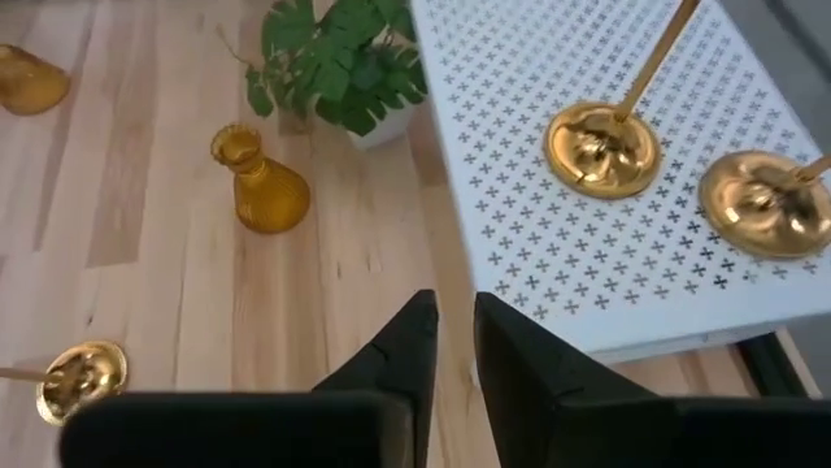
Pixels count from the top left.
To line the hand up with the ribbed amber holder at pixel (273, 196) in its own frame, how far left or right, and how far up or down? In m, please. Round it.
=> 0.14 m left / 0.04 m down
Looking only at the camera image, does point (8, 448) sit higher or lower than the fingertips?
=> Lower
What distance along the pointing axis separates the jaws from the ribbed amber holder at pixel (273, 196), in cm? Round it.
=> 26 cm
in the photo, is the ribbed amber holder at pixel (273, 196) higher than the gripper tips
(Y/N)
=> Y
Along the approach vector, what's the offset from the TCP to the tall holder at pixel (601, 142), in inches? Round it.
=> 6 in
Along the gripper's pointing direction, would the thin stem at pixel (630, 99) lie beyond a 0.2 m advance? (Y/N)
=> N
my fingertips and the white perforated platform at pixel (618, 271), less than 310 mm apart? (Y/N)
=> Y
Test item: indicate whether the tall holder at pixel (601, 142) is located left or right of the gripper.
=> Right
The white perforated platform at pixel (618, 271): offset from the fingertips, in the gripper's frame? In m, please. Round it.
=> 0.10 m right / 0.04 m down / 0.11 m forward
